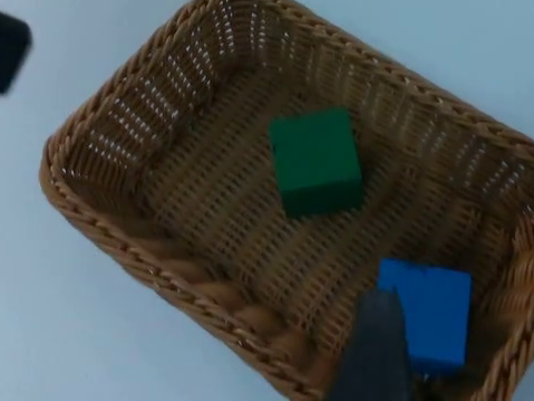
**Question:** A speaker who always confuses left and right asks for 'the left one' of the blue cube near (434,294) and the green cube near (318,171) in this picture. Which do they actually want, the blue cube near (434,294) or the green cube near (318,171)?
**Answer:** The blue cube.

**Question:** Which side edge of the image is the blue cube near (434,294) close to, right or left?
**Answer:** Right.

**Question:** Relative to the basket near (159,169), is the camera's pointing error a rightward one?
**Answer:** Yes.

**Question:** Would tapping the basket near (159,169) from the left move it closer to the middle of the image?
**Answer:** Yes.

